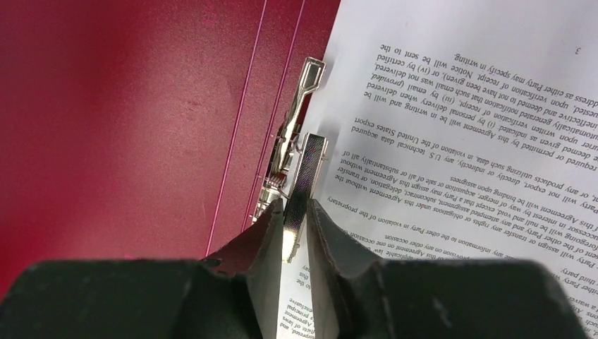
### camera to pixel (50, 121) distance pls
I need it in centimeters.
Pixel (50, 121) sits about 18.9 centimeters away.

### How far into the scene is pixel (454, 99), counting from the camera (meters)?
It's about 0.145 meters away.

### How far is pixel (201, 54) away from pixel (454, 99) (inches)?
They're about 5.1 inches apart.

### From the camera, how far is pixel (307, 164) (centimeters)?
14.6 centimeters or so.

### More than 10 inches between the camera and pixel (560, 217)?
Nope

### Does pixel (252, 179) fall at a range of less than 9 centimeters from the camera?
Nope

